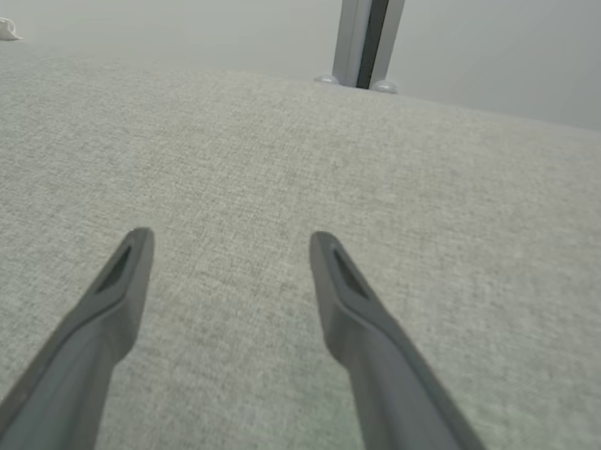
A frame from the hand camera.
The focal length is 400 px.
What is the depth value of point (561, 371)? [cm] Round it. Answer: The estimated depth of point (561, 371) from the camera is 12 cm.
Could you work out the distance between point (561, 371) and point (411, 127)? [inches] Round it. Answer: The distance from point (561, 371) to point (411, 127) is 6 in.
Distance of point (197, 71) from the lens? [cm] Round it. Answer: From the viewpoint of this photo, point (197, 71) is 27 cm away.
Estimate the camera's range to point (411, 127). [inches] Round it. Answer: In this image, the depth of point (411, 127) is roughly 9 in.
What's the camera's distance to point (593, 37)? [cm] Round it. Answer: The camera sees point (593, 37) at a depth of 47 cm.
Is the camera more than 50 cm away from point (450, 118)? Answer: No.
